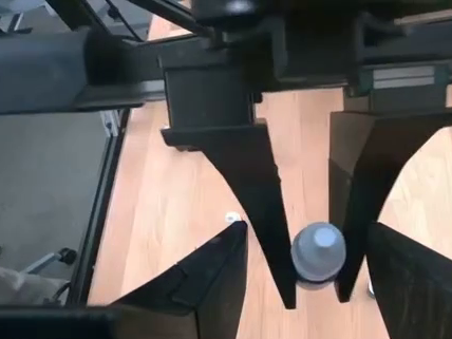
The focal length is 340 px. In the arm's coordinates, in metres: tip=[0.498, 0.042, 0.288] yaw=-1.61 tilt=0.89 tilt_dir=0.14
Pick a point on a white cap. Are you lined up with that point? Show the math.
White cap: pixel (319, 247)
Where the gripper would land if lowered straight down: (306, 247)
Error right in the image: about 0.005 m
Error up in the image: about -0.002 m
Image right, in the arm's axes = (cos(yaw), sin(yaw)) = (cos(-1.61), sin(-1.61)) = (-0.039, -0.999)
Image up, in the arm's axes = (-sin(yaw), cos(yaw)) = (0.999, -0.039)
Move = error right * image right + error up * image up = 0.005 * (-0.039, -0.999) + (-0.002) * (0.999, -0.039) = (-0.002, -0.005) m
Target = tip + move = (0.498, 0.042) + (-0.002, -0.005) = (0.496, 0.037) m
Length of the move = sqrt((-0.002)^2 + (-0.005)^2) = 0.005 m
Lined up (within 0.02 m)? 0.005 < 0.02, so yes
